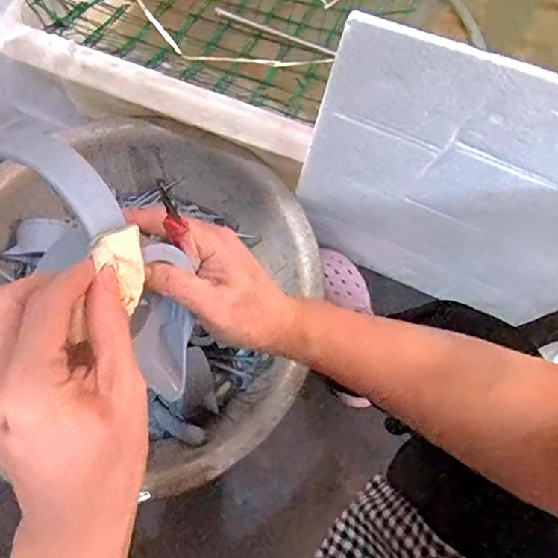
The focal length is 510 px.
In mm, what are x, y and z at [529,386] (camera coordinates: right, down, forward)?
(151, 62, 351)

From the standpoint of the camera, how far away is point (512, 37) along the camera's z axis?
1.14 metres

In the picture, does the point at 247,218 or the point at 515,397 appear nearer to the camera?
the point at 515,397

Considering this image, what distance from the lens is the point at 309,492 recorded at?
0.84 meters

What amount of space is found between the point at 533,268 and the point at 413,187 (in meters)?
0.22

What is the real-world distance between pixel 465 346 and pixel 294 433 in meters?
0.53

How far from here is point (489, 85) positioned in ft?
1.53

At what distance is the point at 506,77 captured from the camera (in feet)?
1.48

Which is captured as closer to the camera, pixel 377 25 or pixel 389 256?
pixel 377 25

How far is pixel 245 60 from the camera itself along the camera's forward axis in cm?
82.2

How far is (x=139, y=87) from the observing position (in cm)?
71.8

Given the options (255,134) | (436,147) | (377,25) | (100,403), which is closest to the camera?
(100,403)

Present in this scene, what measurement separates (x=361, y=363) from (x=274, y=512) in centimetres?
56.4

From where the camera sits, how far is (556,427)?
34.3 cm

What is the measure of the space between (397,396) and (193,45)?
0.70 meters

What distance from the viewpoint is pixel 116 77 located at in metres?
0.73

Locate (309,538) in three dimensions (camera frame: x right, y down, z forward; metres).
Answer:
(0.038, 0.373, 0.830)

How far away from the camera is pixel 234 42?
33.19 inches

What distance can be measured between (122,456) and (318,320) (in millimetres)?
166

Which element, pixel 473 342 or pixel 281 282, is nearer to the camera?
pixel 473 342

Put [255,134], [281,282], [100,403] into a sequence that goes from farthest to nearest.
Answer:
[281,282], [255,134], [100,403]

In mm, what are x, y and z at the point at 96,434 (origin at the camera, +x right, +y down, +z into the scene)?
(-73, 61, 208)

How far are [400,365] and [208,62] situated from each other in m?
0.65
